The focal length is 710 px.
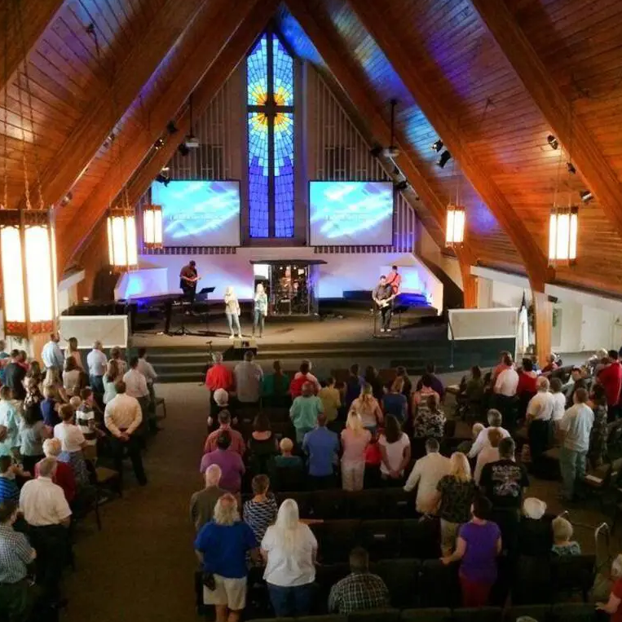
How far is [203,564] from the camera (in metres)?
5.15

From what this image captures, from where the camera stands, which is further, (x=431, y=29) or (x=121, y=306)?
(x=121, y=306)

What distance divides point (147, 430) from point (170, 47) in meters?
5.36

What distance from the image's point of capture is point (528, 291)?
15.2 meters

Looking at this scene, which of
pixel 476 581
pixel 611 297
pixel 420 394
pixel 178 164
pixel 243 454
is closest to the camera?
pixel 476 581

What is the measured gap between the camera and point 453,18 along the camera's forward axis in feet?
30.4

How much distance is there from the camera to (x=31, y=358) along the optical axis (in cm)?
954

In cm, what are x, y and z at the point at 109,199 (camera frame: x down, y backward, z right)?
(-205, -1304, -369)

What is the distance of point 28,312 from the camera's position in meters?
5.29

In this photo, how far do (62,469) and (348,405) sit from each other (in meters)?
4.25

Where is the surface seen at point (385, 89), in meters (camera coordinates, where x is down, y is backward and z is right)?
(-4.20, -13.41, 1.42)

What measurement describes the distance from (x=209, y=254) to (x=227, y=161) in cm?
252

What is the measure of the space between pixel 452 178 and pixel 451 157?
3.24 feet

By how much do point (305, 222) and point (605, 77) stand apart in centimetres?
1258

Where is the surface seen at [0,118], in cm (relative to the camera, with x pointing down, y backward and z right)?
(-198, -732, -320)

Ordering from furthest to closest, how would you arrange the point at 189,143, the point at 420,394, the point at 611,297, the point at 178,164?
1. the point at 178,164
2. the point at 189,143
3. the point at 611,297
4. the point at 420,394

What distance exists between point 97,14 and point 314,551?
6230 mm

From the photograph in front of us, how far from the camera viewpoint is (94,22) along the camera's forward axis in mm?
7958

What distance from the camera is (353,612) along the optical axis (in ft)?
14.5

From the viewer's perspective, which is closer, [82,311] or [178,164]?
[82,311]

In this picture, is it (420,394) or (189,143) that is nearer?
(420,394)

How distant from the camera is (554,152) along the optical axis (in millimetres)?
9731

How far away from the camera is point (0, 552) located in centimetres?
491
